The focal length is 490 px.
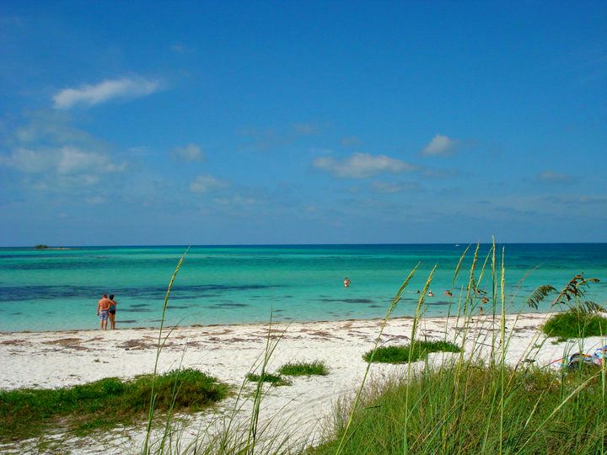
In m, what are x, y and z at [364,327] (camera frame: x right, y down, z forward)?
(2.27, 3.71, 18.16)

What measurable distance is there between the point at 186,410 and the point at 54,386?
3.41 m

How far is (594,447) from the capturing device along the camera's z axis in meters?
3.32

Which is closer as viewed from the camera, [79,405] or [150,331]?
[79,405]

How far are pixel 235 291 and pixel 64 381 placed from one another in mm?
23689

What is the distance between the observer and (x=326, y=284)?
39.7 meters

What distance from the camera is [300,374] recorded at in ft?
32.0

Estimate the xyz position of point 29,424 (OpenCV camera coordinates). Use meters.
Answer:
(-3.83, 2.76, 6.84)

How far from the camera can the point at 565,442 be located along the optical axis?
11.1 feet

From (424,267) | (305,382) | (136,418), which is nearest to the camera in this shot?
(136,418)

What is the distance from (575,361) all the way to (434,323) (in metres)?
12.1

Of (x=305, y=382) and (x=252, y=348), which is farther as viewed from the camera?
(x=252, y=348)

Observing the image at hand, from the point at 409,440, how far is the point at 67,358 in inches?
427

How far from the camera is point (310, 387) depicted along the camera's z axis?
8.92 metres

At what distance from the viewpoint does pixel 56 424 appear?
22.7ft

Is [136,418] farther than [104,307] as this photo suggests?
No

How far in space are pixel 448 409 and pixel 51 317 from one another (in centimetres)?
2267

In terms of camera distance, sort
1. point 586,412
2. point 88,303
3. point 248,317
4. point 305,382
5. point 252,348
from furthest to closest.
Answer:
point 88,303 → point 248,317 → point 252,348 → point 305,382 → point 586,412

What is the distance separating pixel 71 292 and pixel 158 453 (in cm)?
3257

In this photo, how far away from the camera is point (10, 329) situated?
19.0 metres

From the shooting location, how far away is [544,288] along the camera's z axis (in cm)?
332

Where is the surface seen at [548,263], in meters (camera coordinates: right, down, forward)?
(37.56, 5.50, 74.94)

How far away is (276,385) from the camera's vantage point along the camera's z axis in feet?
29.3
